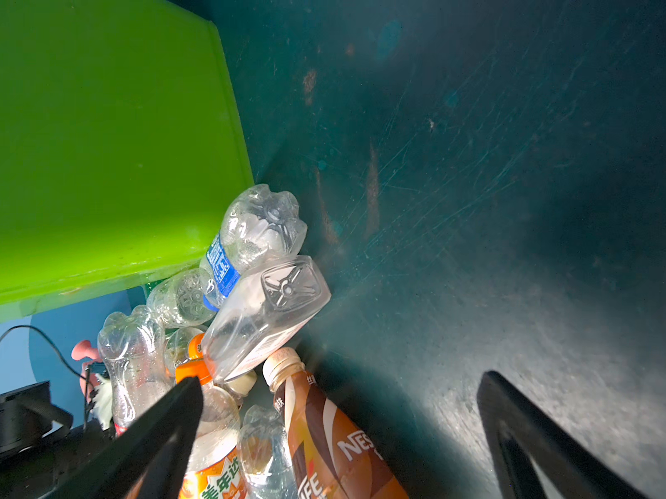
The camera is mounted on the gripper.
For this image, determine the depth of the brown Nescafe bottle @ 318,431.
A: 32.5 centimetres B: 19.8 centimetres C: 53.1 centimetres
B: 19.8 centimetres
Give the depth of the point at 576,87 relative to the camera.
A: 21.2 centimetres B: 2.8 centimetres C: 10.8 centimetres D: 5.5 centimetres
C: 10.8 centimetres
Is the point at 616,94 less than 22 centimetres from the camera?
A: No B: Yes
B: Yes
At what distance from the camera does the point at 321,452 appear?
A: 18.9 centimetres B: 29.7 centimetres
A: 18.9 centimetres
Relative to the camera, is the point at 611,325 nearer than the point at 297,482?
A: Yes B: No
A: Yes
